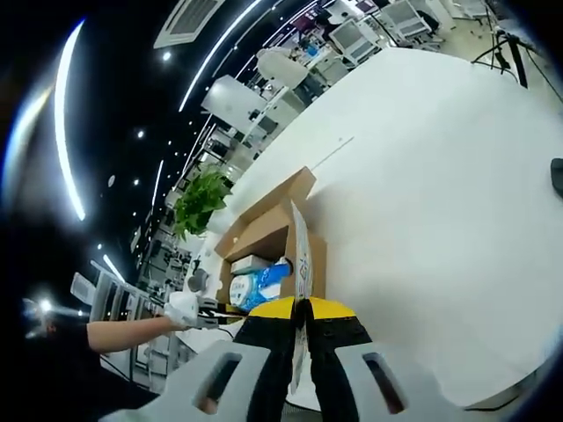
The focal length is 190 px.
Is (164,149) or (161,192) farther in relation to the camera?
(161,192)

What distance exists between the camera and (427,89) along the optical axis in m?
0.282

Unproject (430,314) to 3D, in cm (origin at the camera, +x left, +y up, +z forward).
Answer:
(-15.5, -11.4, 14.9)

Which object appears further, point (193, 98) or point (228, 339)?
point (193, 98)

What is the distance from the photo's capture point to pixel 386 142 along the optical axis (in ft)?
1.095

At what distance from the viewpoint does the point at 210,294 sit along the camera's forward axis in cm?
71.5

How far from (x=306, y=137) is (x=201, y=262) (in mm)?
1031

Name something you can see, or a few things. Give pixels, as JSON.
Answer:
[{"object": "thin panel", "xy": [301, 255]}]

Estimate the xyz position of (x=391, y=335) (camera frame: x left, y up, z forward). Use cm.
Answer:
(-11.8, -14.9, 17.1)

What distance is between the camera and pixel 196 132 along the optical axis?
4949 mm

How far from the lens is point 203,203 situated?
739 millimetres

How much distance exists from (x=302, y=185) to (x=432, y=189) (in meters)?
0.231

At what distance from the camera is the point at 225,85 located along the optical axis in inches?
163.96

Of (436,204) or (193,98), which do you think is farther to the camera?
(193,98)

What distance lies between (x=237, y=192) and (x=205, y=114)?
535.6cm

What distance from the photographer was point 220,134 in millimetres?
5210

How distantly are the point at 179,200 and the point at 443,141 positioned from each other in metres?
0.922

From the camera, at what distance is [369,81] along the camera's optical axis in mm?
519
